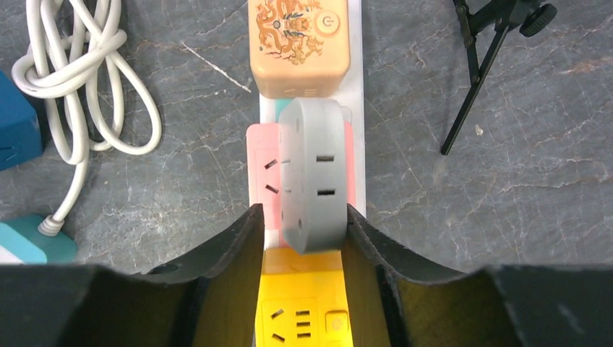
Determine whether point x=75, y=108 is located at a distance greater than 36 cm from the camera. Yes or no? no
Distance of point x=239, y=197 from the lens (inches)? Around 10.2 in.
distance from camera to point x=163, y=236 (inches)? 10.1 in or so.
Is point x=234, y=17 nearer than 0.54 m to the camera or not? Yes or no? yes
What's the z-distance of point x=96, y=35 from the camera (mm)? That's 221 mm.
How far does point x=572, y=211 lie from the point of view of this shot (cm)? Depth: 28.0 cm.
